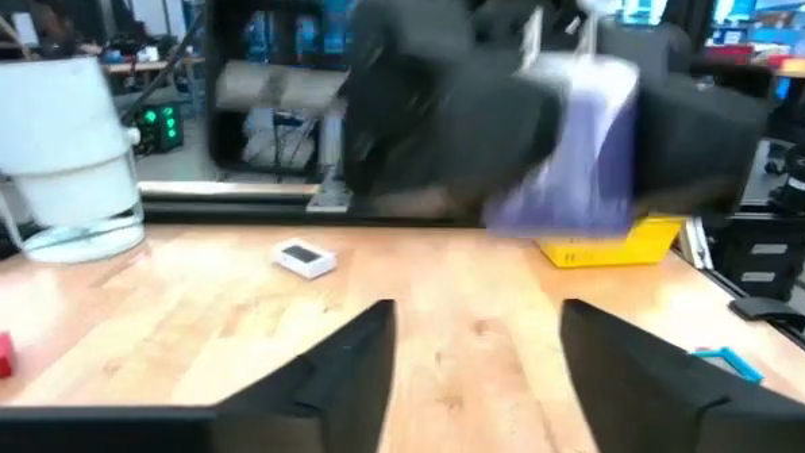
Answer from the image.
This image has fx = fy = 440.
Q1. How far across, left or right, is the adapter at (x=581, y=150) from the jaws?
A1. right: 1.9 cm

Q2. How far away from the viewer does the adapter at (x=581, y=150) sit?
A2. 8.6 cm

